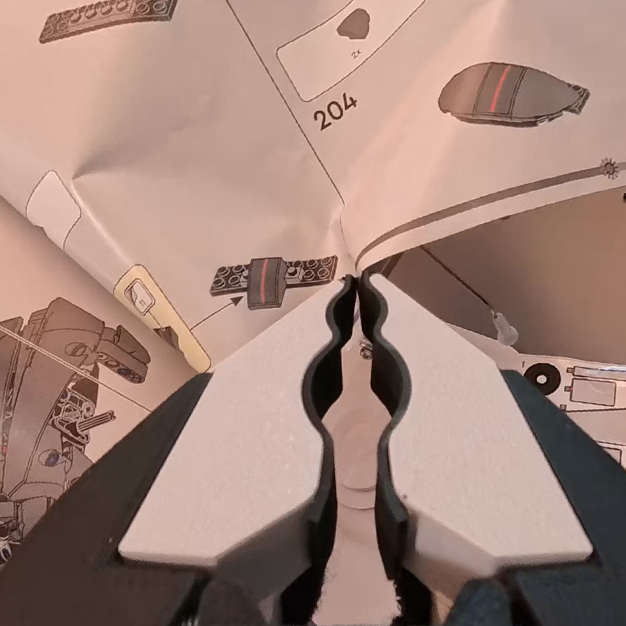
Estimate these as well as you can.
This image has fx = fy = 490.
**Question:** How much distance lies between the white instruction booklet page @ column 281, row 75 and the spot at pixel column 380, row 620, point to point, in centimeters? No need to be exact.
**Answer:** Approx. 31 cm

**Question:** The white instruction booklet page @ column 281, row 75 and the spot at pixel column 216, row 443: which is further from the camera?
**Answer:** The white instruction booklet page @ column 281, row 75

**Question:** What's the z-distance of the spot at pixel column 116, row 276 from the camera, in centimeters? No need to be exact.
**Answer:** Approx. 16 cm

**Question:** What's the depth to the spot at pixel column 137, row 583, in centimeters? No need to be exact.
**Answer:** Approx. 6 cm

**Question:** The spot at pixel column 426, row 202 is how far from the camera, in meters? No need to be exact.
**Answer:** Approx. 0.14 m

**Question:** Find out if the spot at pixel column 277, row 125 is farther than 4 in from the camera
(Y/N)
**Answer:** Y

